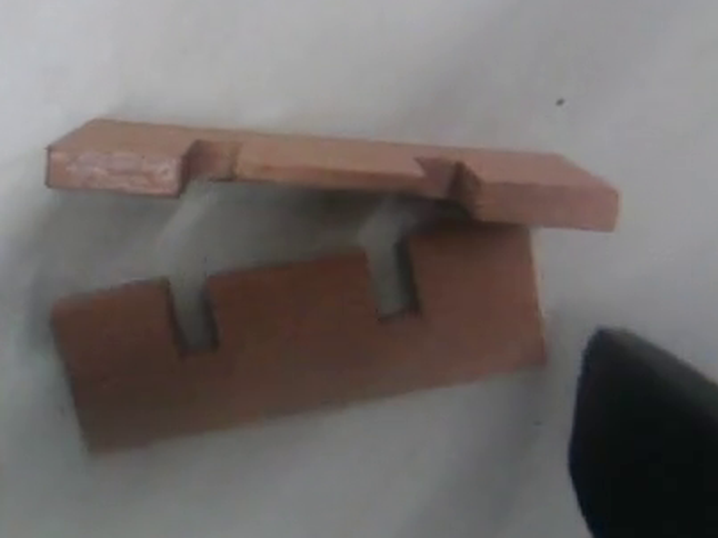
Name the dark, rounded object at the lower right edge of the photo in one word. Gripper
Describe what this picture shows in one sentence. Two reddish-brown notched pieces lie close together on a pale surface, with a dark gripper finger at the lower right.
What depth would a depth sensor at the camera report for the point seen at (303, 342)? Answer in cm. Leave out the unit. 13.9
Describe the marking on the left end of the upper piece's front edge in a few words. Pale, whitish scuffed patch
